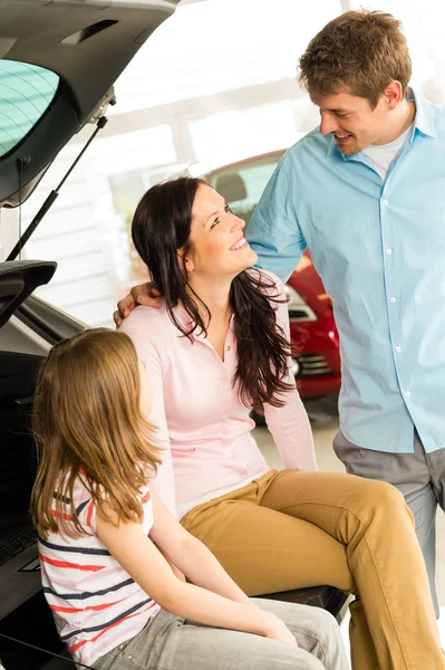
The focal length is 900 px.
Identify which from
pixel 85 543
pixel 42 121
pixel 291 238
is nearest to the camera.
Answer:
pixel 85 543

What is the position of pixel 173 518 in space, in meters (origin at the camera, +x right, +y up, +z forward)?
(-0.08, -0.31, 1.54)

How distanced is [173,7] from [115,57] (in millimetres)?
132

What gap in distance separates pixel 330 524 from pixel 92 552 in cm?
47

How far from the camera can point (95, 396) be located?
55.9 inches

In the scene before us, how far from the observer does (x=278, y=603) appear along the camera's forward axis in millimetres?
1530

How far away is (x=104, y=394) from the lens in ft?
4.67

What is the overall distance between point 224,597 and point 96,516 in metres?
0.25

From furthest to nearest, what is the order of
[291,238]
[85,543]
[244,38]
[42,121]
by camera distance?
1. [244,38]
2. [291,238]
3. [42,121]
4. [85,543]

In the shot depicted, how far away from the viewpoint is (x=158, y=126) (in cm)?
674

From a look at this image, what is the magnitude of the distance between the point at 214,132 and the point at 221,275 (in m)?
5.16

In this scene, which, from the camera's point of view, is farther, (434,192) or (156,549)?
(434,192)

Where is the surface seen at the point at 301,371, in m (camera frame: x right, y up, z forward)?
(0.37, -0.17, 4.20)

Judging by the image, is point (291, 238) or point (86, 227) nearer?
point (291, 238)

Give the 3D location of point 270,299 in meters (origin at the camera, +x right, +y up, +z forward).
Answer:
(0.10, 0.08, 1.96)

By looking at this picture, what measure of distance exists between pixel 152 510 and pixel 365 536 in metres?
0.39

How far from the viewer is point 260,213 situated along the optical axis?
6.71 ft

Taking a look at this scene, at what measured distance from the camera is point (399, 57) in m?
1.81

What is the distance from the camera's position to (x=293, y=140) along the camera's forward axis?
659 cm

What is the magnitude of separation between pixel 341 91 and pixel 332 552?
2.93ft

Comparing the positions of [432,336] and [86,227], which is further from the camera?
[86,227]

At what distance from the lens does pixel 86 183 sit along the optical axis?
22.2 feet

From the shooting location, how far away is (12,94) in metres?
1.60
